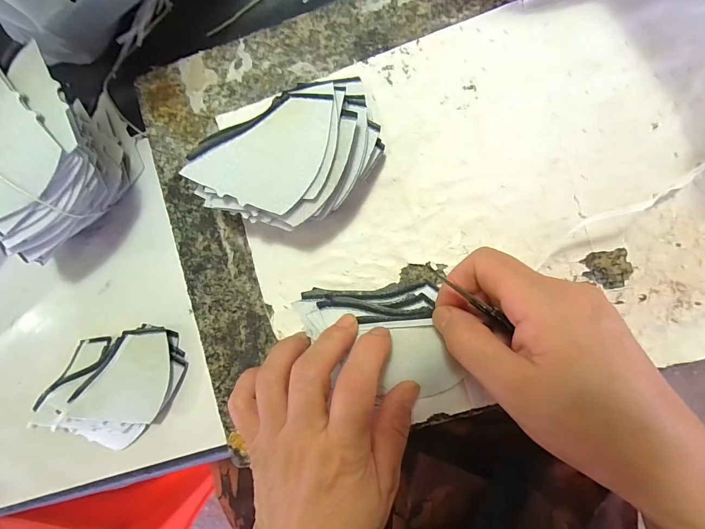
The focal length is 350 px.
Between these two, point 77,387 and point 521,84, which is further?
point 77,387

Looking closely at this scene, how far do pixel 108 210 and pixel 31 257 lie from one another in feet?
0.211

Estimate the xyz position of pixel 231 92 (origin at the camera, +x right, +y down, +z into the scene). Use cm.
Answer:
(-8.8, -12.5, 25.6)

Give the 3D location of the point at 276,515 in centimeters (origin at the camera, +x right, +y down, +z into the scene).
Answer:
(-4.2, 14.0, 19.5)

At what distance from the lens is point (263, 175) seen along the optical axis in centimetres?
20.2

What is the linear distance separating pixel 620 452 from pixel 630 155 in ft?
0.600

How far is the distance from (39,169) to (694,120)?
41.1cm

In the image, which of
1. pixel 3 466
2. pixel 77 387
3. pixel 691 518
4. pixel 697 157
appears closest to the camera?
pixel 691 518

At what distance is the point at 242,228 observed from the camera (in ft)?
0.838

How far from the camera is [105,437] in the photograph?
0.938ft

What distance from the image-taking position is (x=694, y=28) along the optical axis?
8.70 inches

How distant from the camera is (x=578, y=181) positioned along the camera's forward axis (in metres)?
0.229

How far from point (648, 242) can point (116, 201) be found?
1.289ft

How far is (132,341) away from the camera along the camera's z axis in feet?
0.904

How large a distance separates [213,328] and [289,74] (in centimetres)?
19.1

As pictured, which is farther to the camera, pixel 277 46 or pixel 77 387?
pixel 77 387

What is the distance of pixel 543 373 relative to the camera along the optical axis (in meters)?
0.153

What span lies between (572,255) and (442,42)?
0.167 metres

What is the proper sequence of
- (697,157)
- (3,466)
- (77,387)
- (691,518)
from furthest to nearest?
(3,466)
(77,387)
(697,157)
(691,518)

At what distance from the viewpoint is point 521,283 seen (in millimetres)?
168

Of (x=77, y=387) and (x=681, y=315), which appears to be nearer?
(x=681, y=315)

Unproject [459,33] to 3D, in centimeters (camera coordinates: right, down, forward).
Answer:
(7.2, -15.6, 23.8)

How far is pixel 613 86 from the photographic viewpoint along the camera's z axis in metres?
0.227
